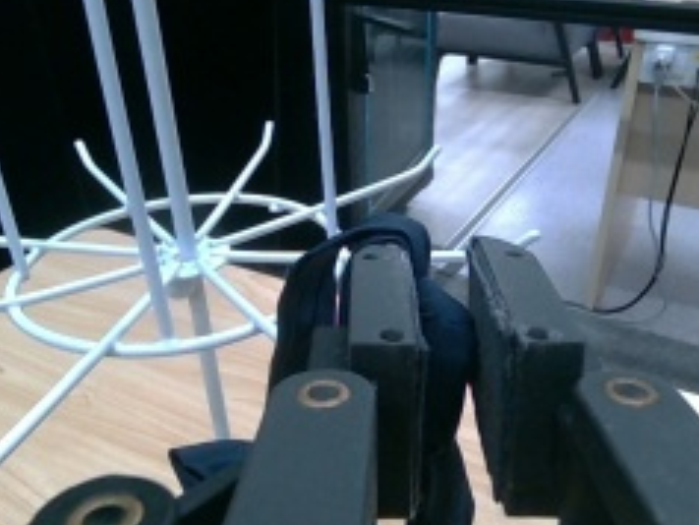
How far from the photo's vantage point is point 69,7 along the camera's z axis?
126.1 cm

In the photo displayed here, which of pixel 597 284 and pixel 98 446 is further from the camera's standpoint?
pixel 597 284

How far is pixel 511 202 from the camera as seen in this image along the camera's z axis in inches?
81.94

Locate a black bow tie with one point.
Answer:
(435, 396)

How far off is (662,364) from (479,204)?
0.843 meters

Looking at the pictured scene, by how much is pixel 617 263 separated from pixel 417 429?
1.798 meters

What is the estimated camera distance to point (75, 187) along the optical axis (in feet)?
4.598

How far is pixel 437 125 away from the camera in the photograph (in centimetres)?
274.4

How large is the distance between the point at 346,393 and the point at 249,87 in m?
1.366

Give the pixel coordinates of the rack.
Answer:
(148, 275)

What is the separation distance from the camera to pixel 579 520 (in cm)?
7.4

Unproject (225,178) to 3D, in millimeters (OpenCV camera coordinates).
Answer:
(-285, -196, 1518)

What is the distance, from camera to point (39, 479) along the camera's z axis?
389 millimetres

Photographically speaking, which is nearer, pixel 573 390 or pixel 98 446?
pixel 573 390

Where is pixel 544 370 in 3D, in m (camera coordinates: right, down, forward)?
(0.023, 0.013, 0.076)

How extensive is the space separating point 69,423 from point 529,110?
9.067 feet

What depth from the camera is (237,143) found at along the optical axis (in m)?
1.452

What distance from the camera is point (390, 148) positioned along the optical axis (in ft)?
5.974

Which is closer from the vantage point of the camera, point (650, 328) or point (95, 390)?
point (95, 390)
